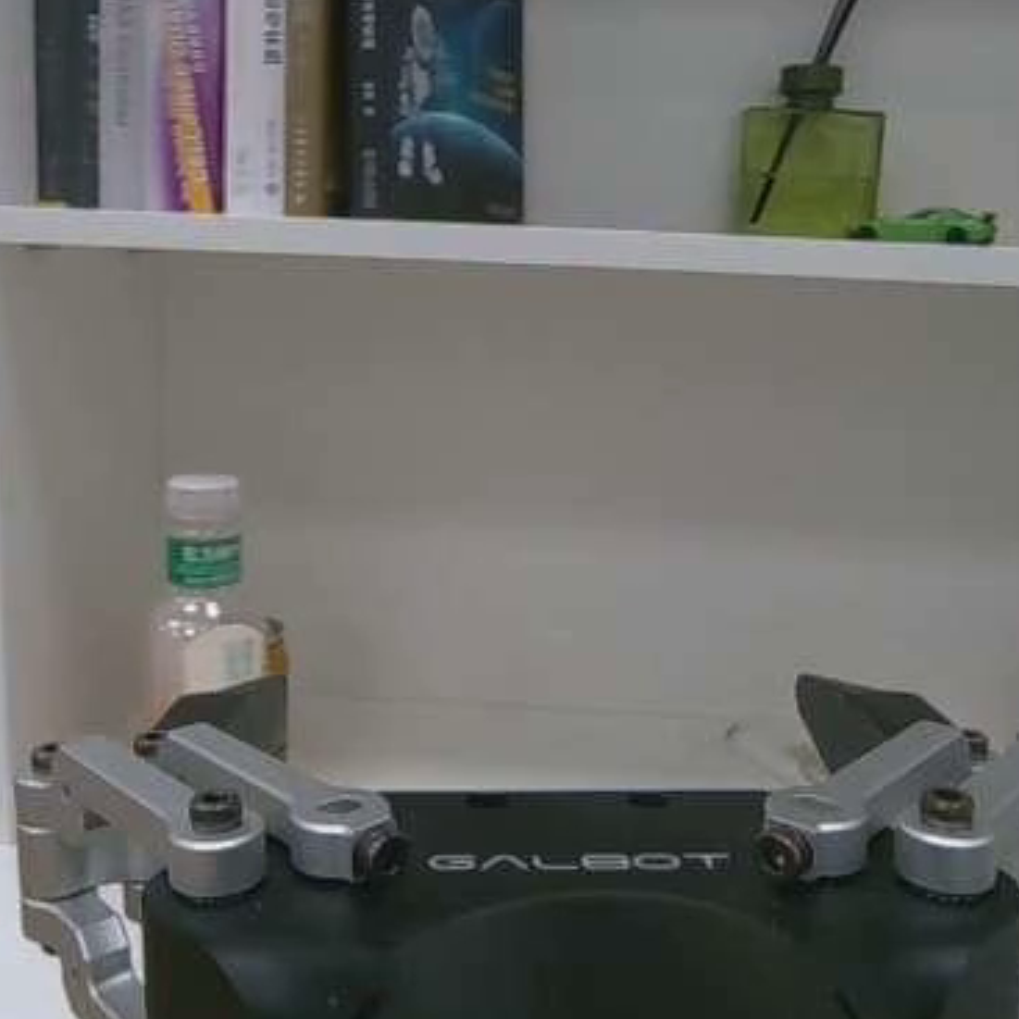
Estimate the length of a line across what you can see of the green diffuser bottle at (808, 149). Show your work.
Actual size ≈ 8.8 cm
Edge pixels: (743, 146), (882, 154)
Apparent size = √((882 - 743)² + (154 - 146)²) = 139 px
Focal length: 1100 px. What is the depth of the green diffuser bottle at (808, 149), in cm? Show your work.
Distance = focal length · actual size / apparent size = 1100 · 8.8 / 139 = 69.6 cm
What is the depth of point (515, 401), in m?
0.780
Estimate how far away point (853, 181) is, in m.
0.702
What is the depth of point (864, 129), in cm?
69.5
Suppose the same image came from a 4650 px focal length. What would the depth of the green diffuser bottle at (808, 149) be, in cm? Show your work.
Distance = focal length · actual size / apparent size = 4650 · 8.8 / 139 = 294.4 cm
